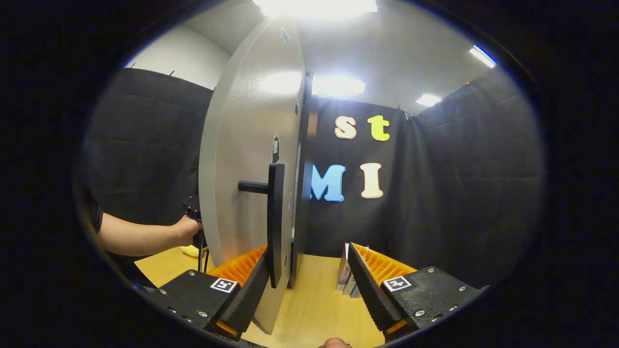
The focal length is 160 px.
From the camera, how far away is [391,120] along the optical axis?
113.4 cm

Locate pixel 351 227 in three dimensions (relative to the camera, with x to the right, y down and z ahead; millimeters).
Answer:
(275, 383, 968)

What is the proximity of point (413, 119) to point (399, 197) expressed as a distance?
2.509 ft

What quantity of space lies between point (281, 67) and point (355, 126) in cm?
109.1

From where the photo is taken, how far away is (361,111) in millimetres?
1174

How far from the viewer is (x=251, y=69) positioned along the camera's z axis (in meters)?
0.10

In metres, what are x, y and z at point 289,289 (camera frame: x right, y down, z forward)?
(-0.084, 0.519, 0.472)

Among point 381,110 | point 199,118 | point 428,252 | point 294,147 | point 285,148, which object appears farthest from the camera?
point 381,110

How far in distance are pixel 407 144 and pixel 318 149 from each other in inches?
27.84

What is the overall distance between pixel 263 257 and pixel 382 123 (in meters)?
1.34

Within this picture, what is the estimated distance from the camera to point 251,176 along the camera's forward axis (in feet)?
0.47

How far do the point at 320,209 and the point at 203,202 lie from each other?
0.99 m

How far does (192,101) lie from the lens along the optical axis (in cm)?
77.8

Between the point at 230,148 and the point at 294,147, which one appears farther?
the point at 294,147

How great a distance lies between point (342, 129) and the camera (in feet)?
3.77

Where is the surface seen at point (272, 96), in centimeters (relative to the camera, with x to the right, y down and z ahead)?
(-4.8, -11.6, 16.7)

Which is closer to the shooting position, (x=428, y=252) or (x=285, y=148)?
(x=285, y=148)

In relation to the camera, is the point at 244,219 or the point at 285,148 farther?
the point at 285,148

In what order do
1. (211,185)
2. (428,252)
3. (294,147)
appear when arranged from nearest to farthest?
(211,185), (294,147), (428,252)

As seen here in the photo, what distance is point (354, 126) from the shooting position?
114.7 centimetres

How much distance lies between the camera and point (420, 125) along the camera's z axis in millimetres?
917

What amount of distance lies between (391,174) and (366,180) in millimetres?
206

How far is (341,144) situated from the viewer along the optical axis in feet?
3.69
